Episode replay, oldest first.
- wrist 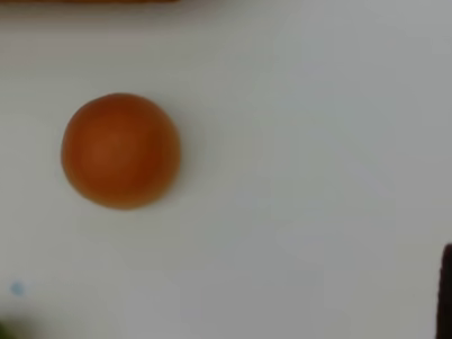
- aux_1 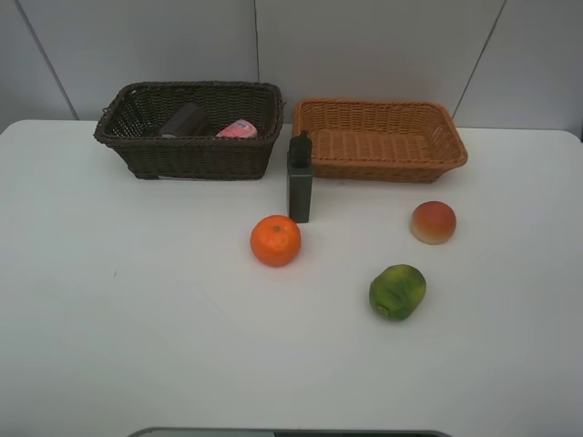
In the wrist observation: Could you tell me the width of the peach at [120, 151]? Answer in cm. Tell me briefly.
It measures about 6.6 centimetres.
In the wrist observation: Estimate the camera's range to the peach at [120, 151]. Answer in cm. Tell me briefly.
35.7 centimetres or so.
